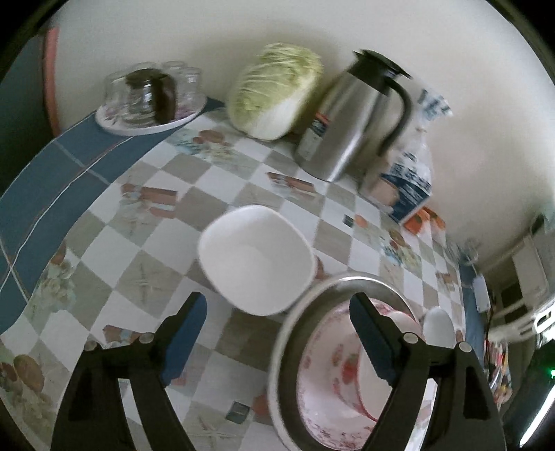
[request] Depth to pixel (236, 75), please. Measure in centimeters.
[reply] About 40.1 centimeters
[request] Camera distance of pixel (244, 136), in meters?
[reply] About 0.407 meters
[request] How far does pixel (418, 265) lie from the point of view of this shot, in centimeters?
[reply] About 39.2 centimeters
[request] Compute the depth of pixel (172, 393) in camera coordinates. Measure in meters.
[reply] About 0.156 meters
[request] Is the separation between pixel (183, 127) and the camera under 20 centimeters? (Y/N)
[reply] N
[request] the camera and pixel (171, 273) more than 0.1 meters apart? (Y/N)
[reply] Y
